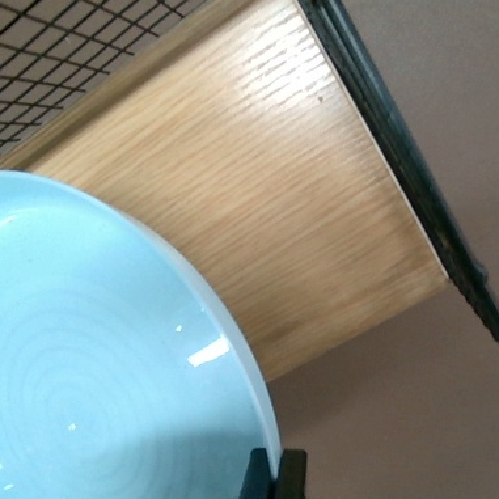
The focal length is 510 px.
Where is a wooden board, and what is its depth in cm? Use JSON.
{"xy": [228, 138], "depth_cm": 21.4}
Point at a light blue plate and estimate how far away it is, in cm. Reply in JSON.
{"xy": [80, 390], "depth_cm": 17.7}
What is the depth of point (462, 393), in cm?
41.8
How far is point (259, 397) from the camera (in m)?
0.14
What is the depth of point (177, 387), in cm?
16.6
